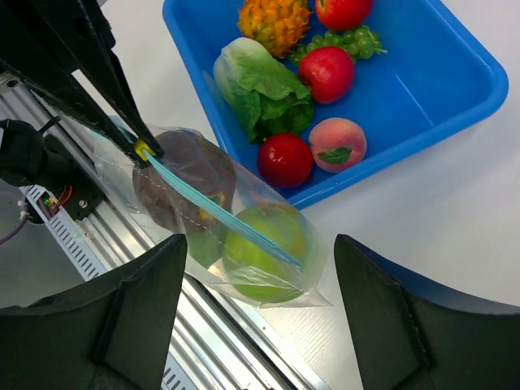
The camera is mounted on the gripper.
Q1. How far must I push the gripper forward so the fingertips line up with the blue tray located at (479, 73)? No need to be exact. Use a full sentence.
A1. In the gripper's forward direction, the gap from the tips to the blue tray measures 24 cm.

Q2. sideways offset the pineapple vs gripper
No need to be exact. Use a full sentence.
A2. Laterally, the pineapple lies away from the gripper tips by 2 cm right.

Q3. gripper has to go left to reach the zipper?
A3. yes

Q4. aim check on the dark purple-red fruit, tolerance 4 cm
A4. no

